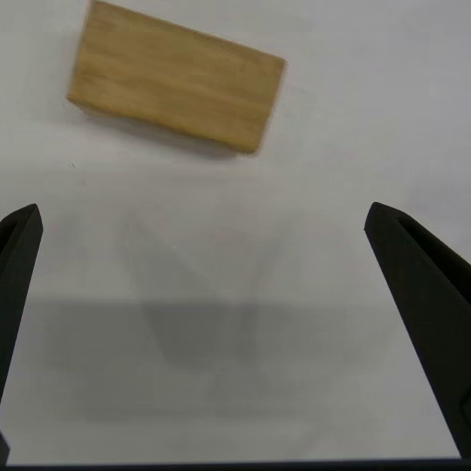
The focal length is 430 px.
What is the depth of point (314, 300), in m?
0.17
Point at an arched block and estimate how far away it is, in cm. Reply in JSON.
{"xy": [176, 77], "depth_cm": 12.5}
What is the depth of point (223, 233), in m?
0.17
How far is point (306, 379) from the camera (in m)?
0.18
